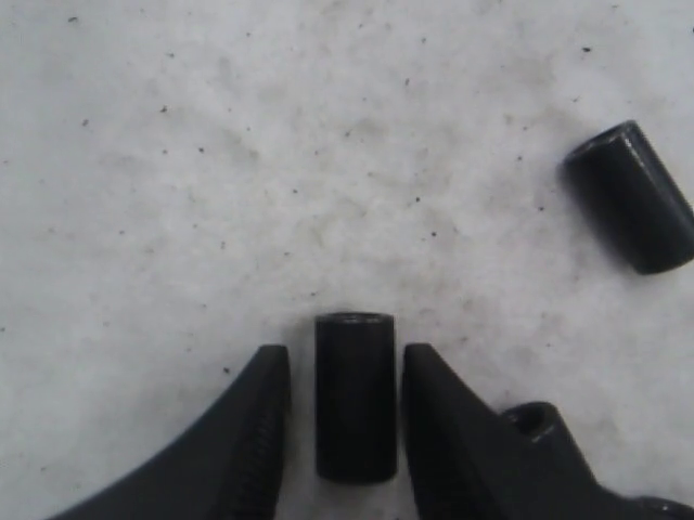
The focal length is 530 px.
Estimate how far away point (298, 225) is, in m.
0.124
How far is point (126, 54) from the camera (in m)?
0.120
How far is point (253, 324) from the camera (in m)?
0.121
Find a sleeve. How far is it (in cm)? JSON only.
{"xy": [357, 402], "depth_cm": 10.8}
